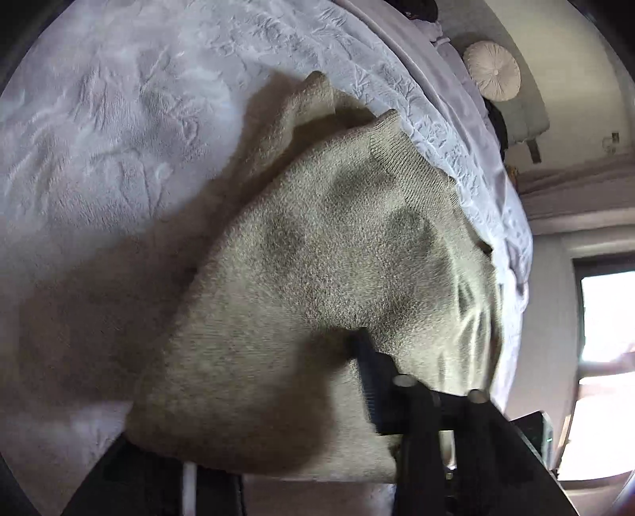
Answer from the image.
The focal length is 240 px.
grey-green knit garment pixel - (326, 278)
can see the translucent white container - No
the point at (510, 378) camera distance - 19 inches
